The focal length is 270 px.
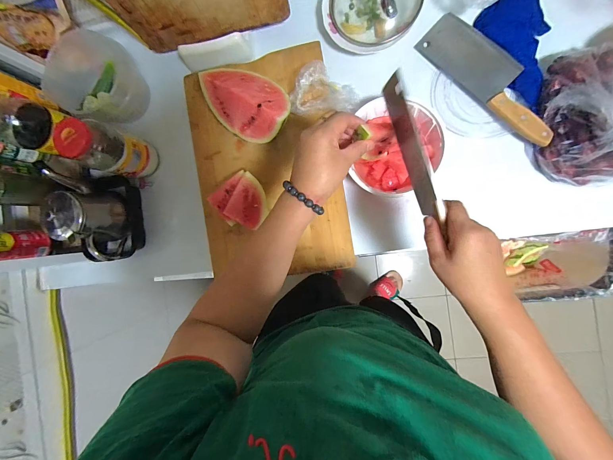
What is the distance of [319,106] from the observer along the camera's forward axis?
500 millimetres

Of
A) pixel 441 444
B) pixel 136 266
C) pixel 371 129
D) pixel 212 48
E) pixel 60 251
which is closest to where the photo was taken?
pixel 441 444

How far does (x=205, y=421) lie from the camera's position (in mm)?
184

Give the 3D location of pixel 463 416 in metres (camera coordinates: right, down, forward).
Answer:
(0.123, 0.147, 0.211)

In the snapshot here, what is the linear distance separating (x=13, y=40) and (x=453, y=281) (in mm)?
831

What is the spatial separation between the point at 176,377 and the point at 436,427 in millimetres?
206

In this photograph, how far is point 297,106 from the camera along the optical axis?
0.51 metres

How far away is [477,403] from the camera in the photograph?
22.8cm

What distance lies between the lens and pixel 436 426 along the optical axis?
7.91 inches

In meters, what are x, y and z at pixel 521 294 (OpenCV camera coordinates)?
(0.448, 0.134, 0.560)

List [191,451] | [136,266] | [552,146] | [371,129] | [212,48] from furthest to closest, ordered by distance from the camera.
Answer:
[136,266] > [212,48] > [552,146] > [371,129] > [191,451]

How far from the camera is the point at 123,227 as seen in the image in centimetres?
56.8

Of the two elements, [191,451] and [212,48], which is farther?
[212,48]

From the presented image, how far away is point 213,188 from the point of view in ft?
1.83

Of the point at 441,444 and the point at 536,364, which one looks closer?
the point at 441,444

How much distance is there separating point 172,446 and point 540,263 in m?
0.81

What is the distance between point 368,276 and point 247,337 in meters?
1.04

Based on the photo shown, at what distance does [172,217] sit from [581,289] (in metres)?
1.17

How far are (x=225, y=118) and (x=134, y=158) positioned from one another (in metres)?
0.20

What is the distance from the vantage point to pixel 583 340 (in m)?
1.21

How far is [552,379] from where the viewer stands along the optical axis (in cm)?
27.1

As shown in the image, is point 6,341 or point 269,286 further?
point 6,341

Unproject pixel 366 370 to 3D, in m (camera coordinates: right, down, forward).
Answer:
(0.051, 0.119, 0.228)
